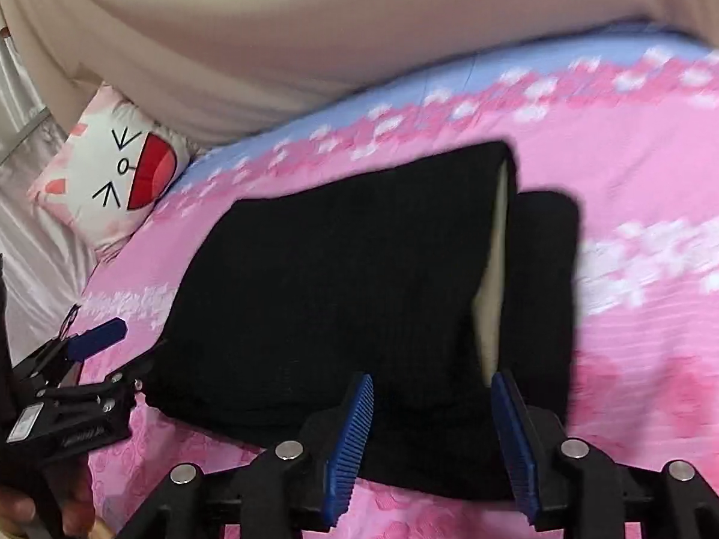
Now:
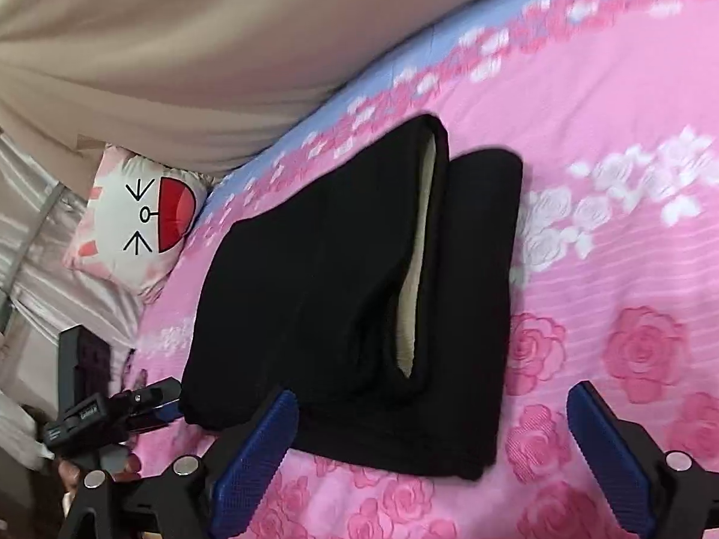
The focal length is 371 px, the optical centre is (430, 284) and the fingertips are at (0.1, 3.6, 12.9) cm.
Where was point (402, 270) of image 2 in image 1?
[477, 288]
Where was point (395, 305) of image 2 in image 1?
[473, 322]
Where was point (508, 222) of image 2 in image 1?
[572, 263]
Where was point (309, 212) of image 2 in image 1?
[342, 207]
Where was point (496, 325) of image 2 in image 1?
[562, 357]
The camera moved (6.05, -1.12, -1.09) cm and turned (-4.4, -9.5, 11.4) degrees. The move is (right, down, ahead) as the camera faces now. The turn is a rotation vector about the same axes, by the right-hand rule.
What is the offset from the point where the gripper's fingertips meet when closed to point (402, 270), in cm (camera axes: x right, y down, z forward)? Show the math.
In image 1: (477, 288)
Lens distortion: small
Without the rotation = (477, 288) rotated by (4.4, 9.5, -11.4) degrees = (538, 243)
Parallax in x = 538 - 402 = 136 px
Pixels from centre = 538 - 430 = 108 px
Depth = (focal length · move right - pixels from centre · move ahead) / parallax = (371 · 6.05 - 108 · (-1.09)) / 136 = (2244.55 - (-117.72)) / 136 = 2362.27 / 136 = 17.4 cm
Right of the camera = (x - centre x) · depth / focal length = (402 - 430) · 17.4 / 371 = -1.3 cm
Down from the camera = (y - centre y) · depth / focal length = (270 - 284) · 17.4 / 371 = -0.7 cm
From the fingertips = (right, down, depth) - fingertips = (-1.3, -0.7, 17.4) - (0.1, 3.6, 12.9) = (-1.4, -4.3, 4.5) cm
Between the fingers? no
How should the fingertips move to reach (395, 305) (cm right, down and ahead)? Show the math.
In image 1: (473, 322)
Lens distortion: small
Without the rotation = (473, 322) rotated by (4.4, 9.5, -11.4) degrees = (541, 279)
Parallax in x = 541 - 395 = 146 px
Pixels from centre = 541 - 430 = 111 px
Depth = (focal length · move right - pixels from centre · move ahead) / parallax = (371 · 6.05 - 111 · (-1.09)) / 146 = (2244.55 - (-120.99)) / 146 = 2365.54 / 146 = 16.2 cm
Right of the camera = (x - centre x) · depth / focal length = (395 - 430) · 16.2 / 371 = -1.5 cm
Down from the camera = (y - centre y) · depth / focal length = (305 - 284) · 16.2 / 371 = 0.9 cm
From the fingertips = (right, down, depth) - fingertips = (-1.5, 0.9, 16.2) - (0.1, 3.6, 12.9) = (-1.6, -2.7, 3.3) cm
Between the fingers? no
